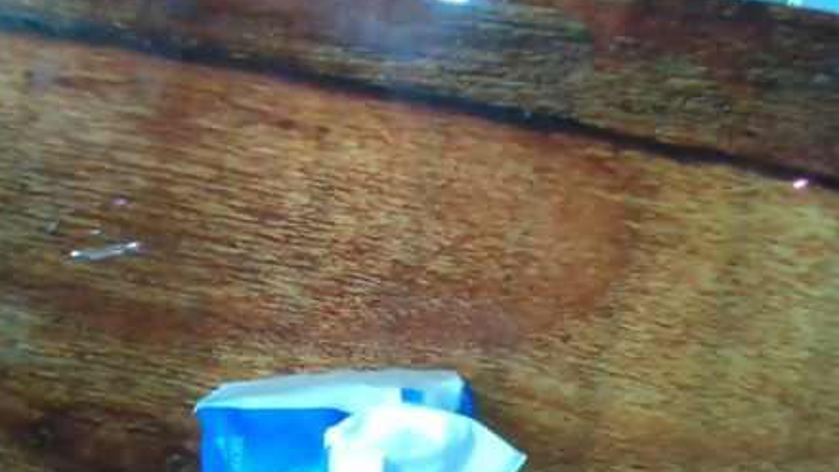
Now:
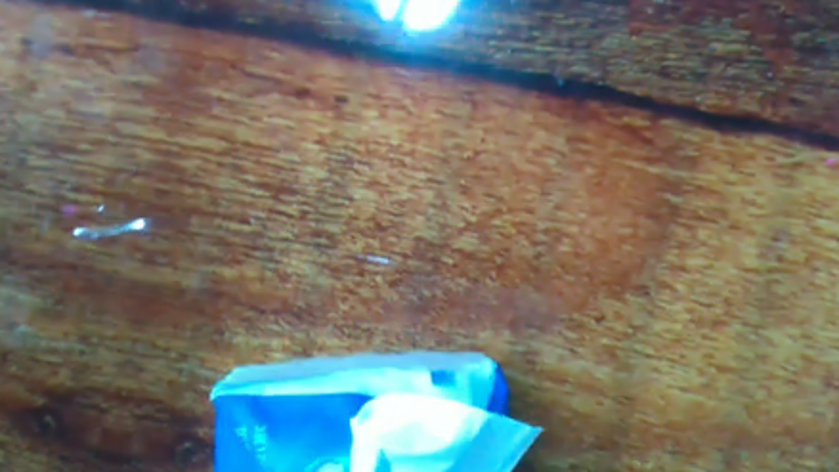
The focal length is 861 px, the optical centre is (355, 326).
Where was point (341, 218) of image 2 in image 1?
[322, 242]
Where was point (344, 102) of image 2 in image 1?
[326, 132]
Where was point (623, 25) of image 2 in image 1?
[588, 62]
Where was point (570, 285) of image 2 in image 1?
[538, 306]
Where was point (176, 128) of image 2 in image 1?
[168, 157]
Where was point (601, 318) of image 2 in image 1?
[566, 337]
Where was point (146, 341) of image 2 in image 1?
[138, 357]
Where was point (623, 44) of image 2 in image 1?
[588, 80]
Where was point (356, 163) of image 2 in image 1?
[337, 190]
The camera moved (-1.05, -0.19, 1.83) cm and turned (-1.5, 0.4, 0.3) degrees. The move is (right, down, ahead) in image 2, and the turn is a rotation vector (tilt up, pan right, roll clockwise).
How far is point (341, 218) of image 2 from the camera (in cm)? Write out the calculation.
In image 1: (322, 242)
Lens distortion: small
Without the rotation = (322, 242) rotated by (1.5, -0.4, -0.3) degrees = (315, 219)
Disparity in x = 315 − 341 = -26 px
Pixels from centre = 315 − 355 = -40 px
Depth = (focal length × move right − pixels from centre × move ahead) / disparity = (861 × (-1.05) − (-40) × 1.83) / (-26) = (-904.05 − (-73.2)) / (-26) = -830.85 / (-26) = 32.0 cm
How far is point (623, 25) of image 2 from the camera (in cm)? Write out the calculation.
In image 1: (588, 62)
Lens distortion: small
Without the rotation = (588, 62) rotated by (1.5, -0.4, -0.3) degrees = (582, 36)
Disparity in x = 582 − 623 = -41 px
Pixels from centre = 582 − 355 = 227 px
Depth = (focal length × move right − pixels from centre × move ahead) / disparity = (861 × (-1.05) − 227 × 1.83) / (-41) = (-904.05 − 415.41) / (-41) = -1319.46 / (-41) = 32.2 cm
